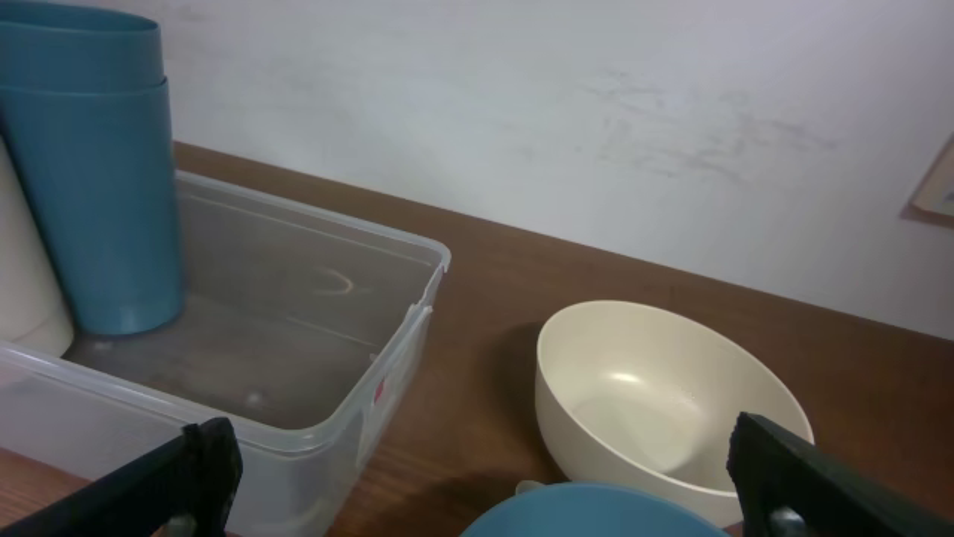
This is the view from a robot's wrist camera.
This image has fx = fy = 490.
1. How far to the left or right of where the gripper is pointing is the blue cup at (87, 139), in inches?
8.4 inches to the left.
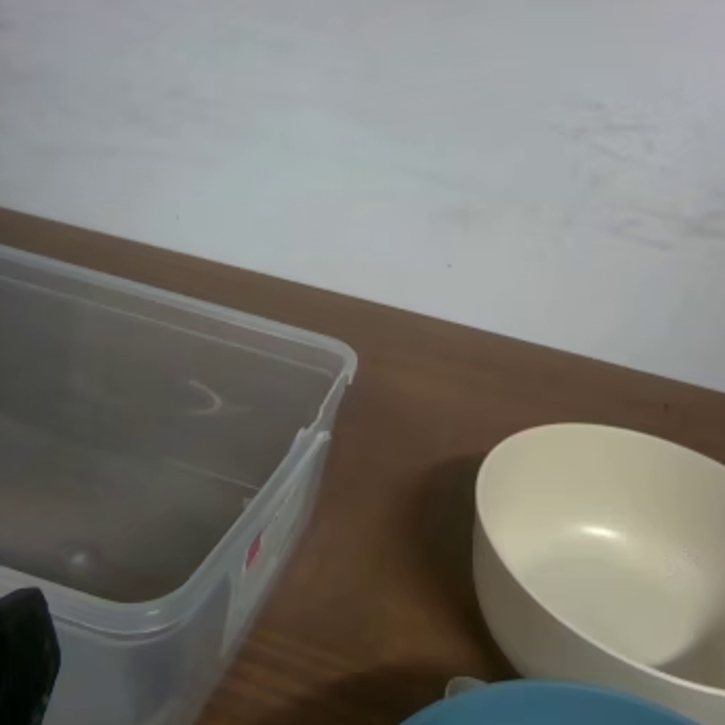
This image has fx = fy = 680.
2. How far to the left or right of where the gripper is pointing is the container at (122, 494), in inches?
5.5 inches to the left.
